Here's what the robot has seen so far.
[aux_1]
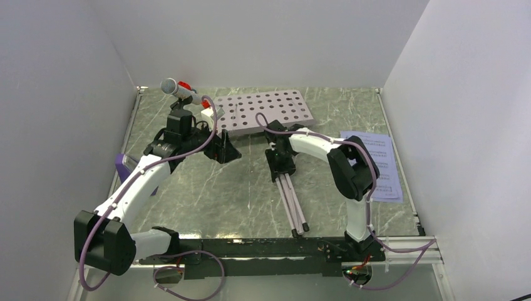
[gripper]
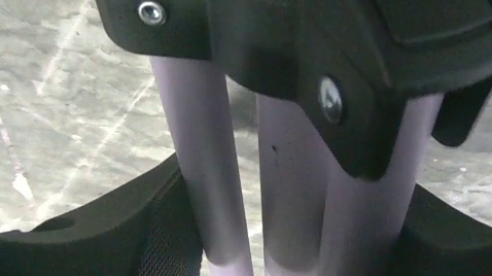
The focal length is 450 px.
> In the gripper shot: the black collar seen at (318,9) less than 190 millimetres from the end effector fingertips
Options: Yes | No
Yes
